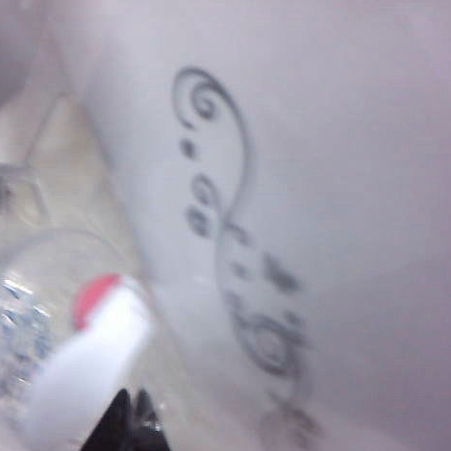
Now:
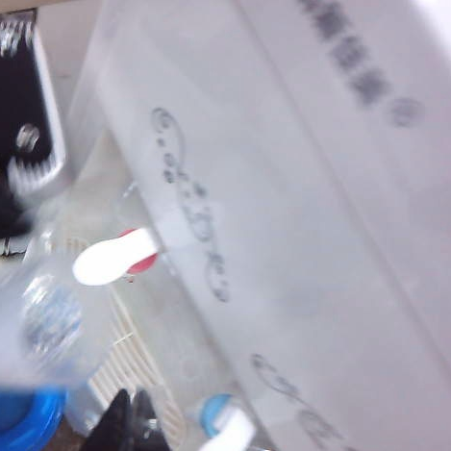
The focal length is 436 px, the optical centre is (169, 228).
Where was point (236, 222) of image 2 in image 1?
[383, 382]
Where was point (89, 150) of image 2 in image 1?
[43, 135]
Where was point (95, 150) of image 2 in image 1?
[52, 137]
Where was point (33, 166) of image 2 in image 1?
moved
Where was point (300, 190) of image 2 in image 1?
out of view
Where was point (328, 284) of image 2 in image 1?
out of view
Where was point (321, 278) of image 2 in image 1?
out of view
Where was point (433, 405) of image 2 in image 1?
out of view
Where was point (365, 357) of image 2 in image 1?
out of view
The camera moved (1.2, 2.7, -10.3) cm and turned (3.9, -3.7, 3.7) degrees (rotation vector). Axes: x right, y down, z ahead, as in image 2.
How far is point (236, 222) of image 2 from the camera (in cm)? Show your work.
In image 1: (383, 382)
Lens distortion: small
Corrected for the turn = (383, 382) rotated by (-3.9, 3.7, -3.7) degrees = (437, 406)
Shift in x = 437 − 236 = 201 px
Pixels from centre = 437 − 169 = 268 px
Depth = (focal length × move right − pixels from centre × move ahead) / shift = (436 × 1.2 − 268 × (-10.3)) / 201 = (523.2 − (-2760.4)) / 201 = 3283.6 / 201 = 16.3 cm
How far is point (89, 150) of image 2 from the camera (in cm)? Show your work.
In image 1: (43, 135)
Lens distortion: small
Corrected for the turn = (43, 135) rotated by (-3.9, 3.7, -3.7) degrees = (70, 174)
Shift in y = 174 − 150 = 24 px
Pixels from centre = 174 − 228 = -54 px
Depth = (focal length × move down − pixels from centre × move ahead) / shift = (436 × 2.7 − (-54) × (-10.3)) / 24 = (1177.2 − 556.2) / 24 = 621 / 24 = 25.9 cm
